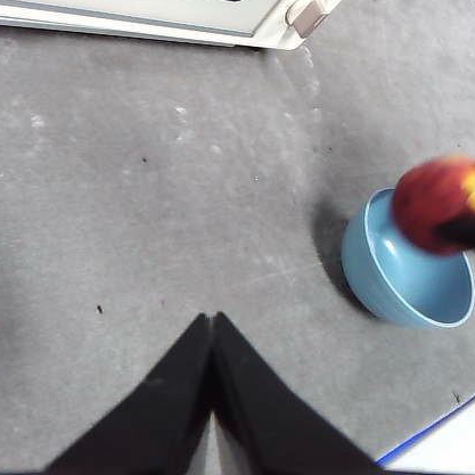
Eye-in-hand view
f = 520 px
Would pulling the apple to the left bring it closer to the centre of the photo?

yes

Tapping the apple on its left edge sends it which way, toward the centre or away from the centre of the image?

away from the centre

